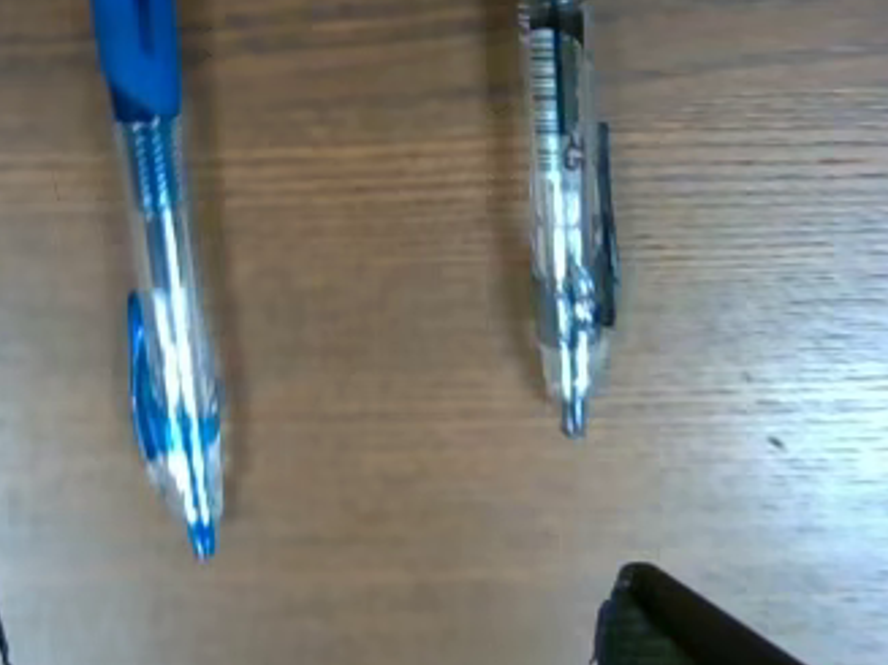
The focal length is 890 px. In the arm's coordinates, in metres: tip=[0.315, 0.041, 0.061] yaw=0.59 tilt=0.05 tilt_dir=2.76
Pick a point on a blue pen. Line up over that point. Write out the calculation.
Blue pen: pixel (177, 378)
Spot straight below the gripper: (323, 329)
Gap right in the picture ≈ -0.026 m
Gap up in the picture ≈ -0.008 m
Picture right, in the arm's axes = (cos(yaw), sin(yaw)) = (cos(0.59), sin(0.59)) = (0.831, 0.556)
Picture up, in the arm's axes = (-sin(yaw), cos(yaw)) = (-0.556, 0.831)
Move = gap right · picture right + gap up · picture up = -0.026 · (0.831, 0.556) + (-0.008) · (-0.556, 0.831) = (-0.017, -0.021) m
Goal = tip + move = (0.315, 0.041) + (-0.017, -0.021) = (0.298, 0.020) m
Distance to move = √((-0.017)² + (-0.021)²) = 0.027 m
Lined up to begin with (within 0.02 m)? 0.027 ≥ 0.02, so no
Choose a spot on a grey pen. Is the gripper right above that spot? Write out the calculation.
Grey pen: pixel (568, 294)
Spot straight below the gripper: (323, 329)
Gap right in the picture ≈ 0.042 m
Gap up in the picture ≈ 0.010 m
Picture right, in the arm's axes = (cos(yaw), sin(yaw)) = (cos(0.59), sin(0.59)) = (0.831, 0.556)
Picture up, in the arm's axes = (-sin(yaw), cos(yaw)) = (-0.556, 0.831)
Move = gap right · picture right + gap up · picture up = 0.042 · (0.831, 0.556) + 0.010 · (-0.556, 0.831) = (0.029, 0.032) m
Goal = tip + move = (0.315, 0.041) + (0.029, 0.032) = (0.344, 0.073) m
Distance to move = √(0.029² + 0.032²) = 0.043 m
Lined up (within 0.02 m)? 0.043 ≥ 0.02, so no
